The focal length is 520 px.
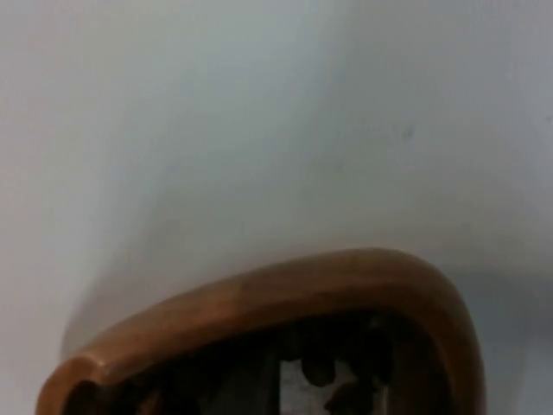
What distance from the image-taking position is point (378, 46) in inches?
4.84

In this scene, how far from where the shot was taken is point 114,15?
0.121 meters

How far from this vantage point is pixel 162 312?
114mm

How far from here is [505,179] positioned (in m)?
0.127

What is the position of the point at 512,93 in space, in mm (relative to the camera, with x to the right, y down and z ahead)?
(56, -30, 125)

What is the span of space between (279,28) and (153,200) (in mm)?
50

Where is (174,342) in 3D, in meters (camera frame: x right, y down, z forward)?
(-0.021, 0.025, 0.108)

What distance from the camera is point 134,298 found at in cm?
13.0

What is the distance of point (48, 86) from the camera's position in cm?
12.3

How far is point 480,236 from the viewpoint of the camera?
0.129m

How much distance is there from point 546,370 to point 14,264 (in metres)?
0.134

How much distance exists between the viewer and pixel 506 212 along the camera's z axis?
129 millimetres

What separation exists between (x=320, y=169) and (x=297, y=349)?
0.043 metres

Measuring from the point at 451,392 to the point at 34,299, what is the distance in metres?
0.099

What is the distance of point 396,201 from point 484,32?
0.143 ft

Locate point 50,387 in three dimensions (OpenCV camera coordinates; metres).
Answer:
(-0.050, 0.037, 0.119)

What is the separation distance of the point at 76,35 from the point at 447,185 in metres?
0.093

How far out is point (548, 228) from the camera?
12.9 cm

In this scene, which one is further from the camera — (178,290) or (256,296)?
(178,290)
